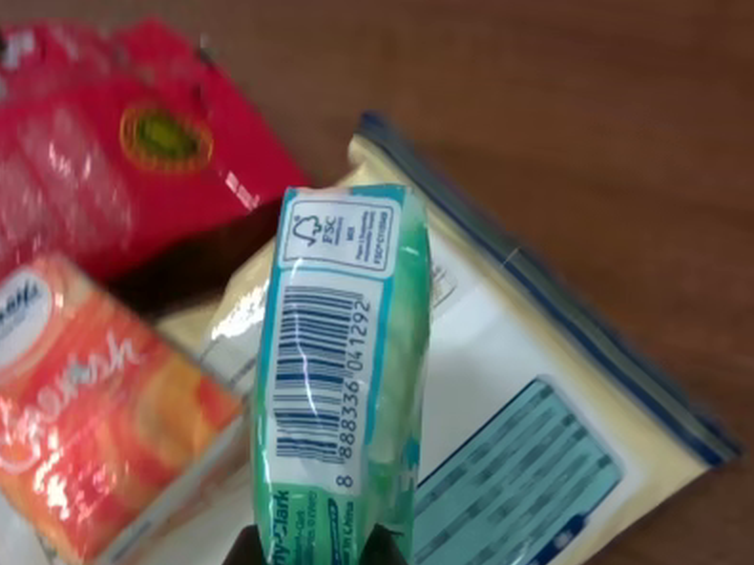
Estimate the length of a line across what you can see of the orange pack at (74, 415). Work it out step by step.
Actual span ≈ 4.9 cm
Edges: (2, 487), (156, 336)
Apparent span = √((156 − 2)² + (487 − 336)²) = 216 px
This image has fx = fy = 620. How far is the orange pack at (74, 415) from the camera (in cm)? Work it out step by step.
Distance from the camera = focal length × actual span / apparent span = 620 × 4.9 / 216 = 14.1 cm
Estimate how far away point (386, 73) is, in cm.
22.8
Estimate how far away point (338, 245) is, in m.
0.094
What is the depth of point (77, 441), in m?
0.143
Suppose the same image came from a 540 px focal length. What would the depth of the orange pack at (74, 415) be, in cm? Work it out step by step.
Distance from the camera = focal length × actual span / apparent span = 540 × 4.9 / 216 = 12.2 cm
